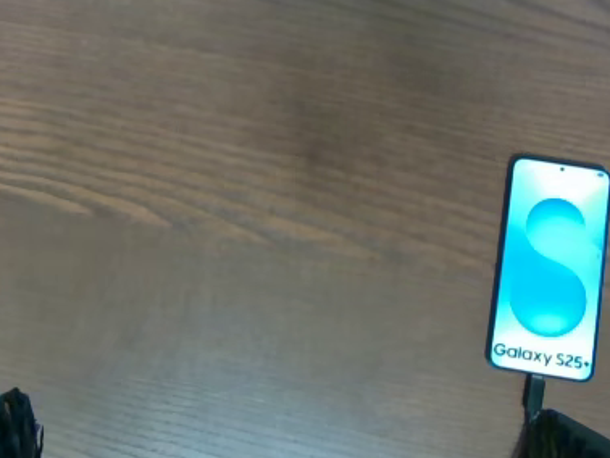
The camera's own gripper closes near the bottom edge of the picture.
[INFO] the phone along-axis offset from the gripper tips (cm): 25.4
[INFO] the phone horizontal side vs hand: right
